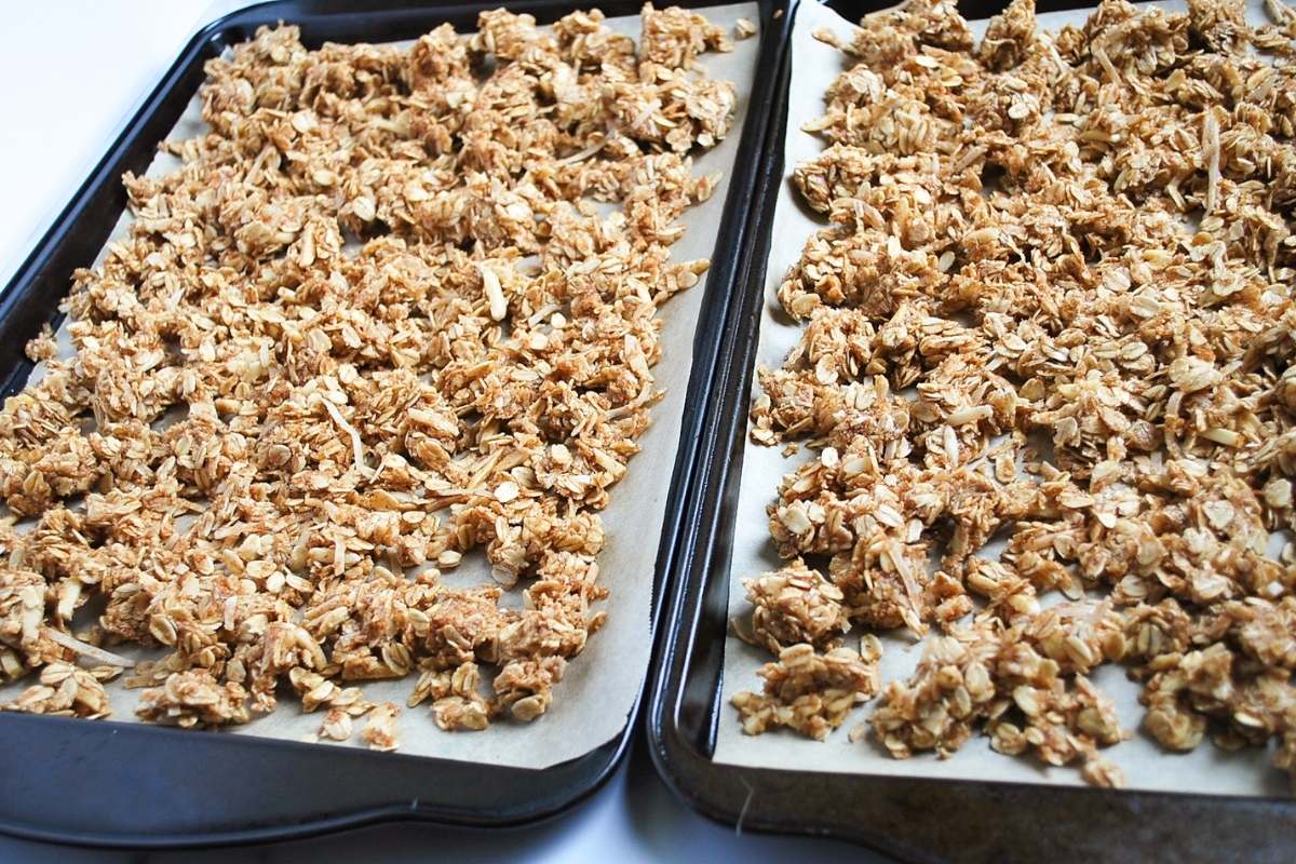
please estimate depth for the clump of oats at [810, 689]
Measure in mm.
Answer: 557 mm
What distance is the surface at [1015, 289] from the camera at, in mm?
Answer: 659 mm
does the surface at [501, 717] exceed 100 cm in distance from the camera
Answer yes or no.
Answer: No
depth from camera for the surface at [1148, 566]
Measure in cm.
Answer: 55.7 cm
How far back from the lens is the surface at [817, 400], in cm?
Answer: 63.5 cm
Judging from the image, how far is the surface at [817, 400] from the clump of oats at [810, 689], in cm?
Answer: 12.3 cm
